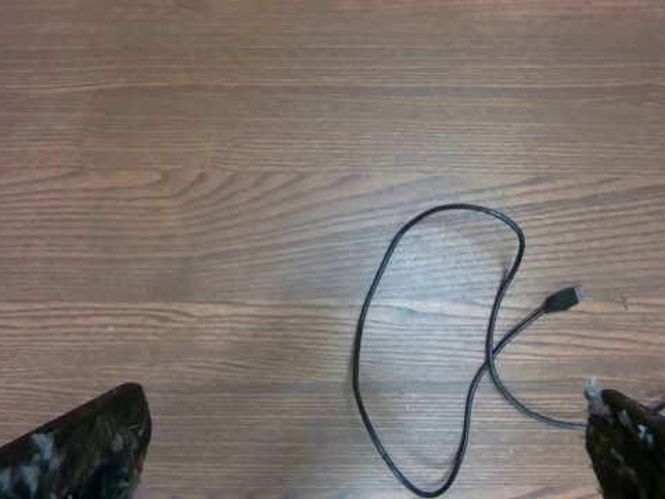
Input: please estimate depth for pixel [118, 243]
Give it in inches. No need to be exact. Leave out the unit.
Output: 17
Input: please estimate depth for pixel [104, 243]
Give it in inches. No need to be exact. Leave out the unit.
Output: 17
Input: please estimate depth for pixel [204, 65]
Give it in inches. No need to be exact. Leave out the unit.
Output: 18
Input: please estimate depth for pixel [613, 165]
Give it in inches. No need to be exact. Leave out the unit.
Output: 17
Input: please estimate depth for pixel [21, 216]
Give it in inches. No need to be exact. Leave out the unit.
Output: 17
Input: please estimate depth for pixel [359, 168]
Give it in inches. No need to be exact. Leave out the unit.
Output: 17
